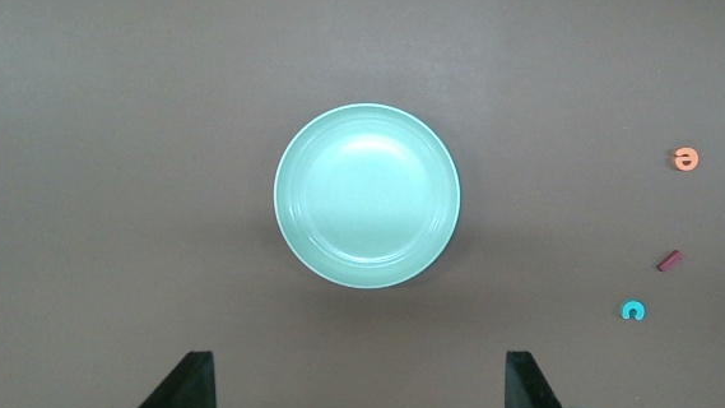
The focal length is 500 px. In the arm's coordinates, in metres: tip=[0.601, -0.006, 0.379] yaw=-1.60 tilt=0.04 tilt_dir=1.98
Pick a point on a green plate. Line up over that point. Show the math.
Green plate: pixel (367, 182)
Where the gripper would land: (394, 196)
Offset right in the picture ≈ -0.029 m
Offset up in the picture ≈ 0.015 m
Picture right, in the arm's axes = (cos(yaw), sin(yaw)) = (cos(-1.60), sin(-1.60)) = (-0.029, -1.000)
Picture up, in the arm's axes = (-sin(yaw), cos(yaw)) = (1.000, -0.029)
Move = offset right × picture right + offset up × picture up = -0.029 × (-0.029, -1.000) + 0.015 × (1.000, -0.029) = (0.016, 0.029) m
New position = tip + move = (0.601, -0.006) + (0.016, 0.029) = (0.617, 0.023) m
Length of the move = √(0.016² + 0.029²) = 0.033 m
Lined up to begin with (within 0.02 m)? 0.033 ≥ 0.02, so no
